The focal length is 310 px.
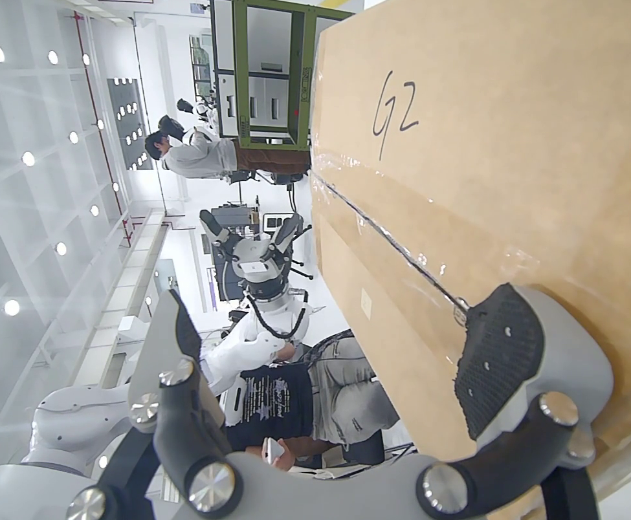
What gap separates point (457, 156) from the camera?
118 millimetres

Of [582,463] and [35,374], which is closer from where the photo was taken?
[582,463]

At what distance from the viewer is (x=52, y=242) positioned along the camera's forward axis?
189.37 inches

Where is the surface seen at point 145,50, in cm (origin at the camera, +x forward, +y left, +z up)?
(537.0, 287.6, 354.1)

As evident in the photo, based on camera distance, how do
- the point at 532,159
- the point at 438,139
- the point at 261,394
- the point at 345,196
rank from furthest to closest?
the point at 261,394
the point at 345,196
the point at 438,139
the point at 532,159

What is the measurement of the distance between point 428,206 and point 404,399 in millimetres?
130

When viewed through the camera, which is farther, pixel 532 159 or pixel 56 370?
pixel 56 370

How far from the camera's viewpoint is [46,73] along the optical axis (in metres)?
4.899

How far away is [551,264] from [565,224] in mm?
13

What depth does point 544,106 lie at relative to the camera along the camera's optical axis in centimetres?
7.9

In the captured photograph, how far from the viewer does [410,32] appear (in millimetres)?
144

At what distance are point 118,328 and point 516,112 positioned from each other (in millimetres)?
6281

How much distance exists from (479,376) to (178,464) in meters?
0.078

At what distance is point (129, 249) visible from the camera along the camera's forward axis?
20.007 ft

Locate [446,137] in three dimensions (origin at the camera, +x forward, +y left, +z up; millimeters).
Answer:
(123, -54, 51)

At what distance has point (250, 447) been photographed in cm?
105.4

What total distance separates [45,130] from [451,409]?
663.4 cm

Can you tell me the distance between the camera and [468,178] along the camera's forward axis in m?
0.113

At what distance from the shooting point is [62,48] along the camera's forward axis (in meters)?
5.207

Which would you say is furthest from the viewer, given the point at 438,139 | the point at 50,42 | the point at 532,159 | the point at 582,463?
the point at 50,42

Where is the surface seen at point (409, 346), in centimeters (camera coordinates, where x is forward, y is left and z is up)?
(18.0, -5.7, -5.3)

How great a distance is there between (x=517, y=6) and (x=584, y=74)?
1.41 inches

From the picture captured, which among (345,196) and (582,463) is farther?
(345,196)
